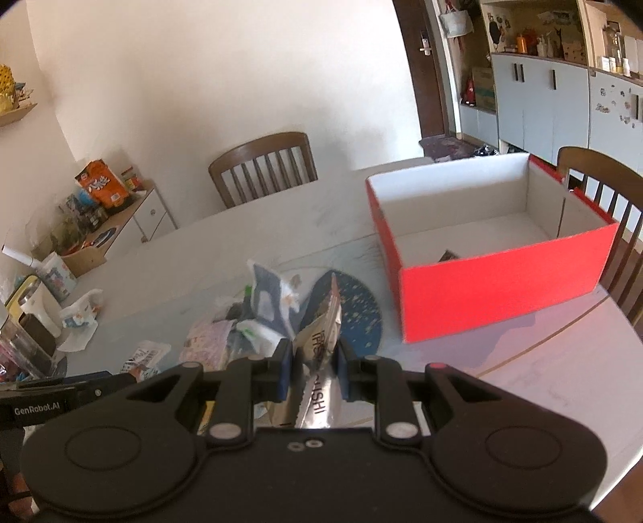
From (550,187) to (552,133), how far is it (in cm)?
196.5

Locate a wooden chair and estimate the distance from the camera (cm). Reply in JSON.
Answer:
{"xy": [263, 167], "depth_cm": 128.1}

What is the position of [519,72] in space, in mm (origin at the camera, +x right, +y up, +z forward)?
(1526, 1506, 1444)

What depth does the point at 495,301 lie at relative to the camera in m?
0.266

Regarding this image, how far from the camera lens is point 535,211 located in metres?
0.380

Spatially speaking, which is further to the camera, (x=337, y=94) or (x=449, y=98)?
(x=449, y=98)

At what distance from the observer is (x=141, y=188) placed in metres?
1.165

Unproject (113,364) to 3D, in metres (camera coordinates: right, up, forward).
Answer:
(-0.341, -0.151, 0.408)

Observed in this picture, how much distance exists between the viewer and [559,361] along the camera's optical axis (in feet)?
0.744

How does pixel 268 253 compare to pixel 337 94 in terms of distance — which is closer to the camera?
pixel 268 253

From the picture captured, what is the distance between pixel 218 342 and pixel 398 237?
30.5 cm

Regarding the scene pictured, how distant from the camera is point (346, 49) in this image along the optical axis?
101.0 cm

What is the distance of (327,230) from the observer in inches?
20.73

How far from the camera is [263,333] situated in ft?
0.955

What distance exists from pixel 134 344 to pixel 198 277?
17.3 centimetres

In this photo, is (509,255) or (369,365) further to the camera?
(509,255)

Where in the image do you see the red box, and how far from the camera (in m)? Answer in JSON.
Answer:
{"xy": [502, 294], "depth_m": 0.259}

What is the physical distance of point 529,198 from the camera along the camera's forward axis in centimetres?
39.0

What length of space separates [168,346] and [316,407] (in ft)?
1.225
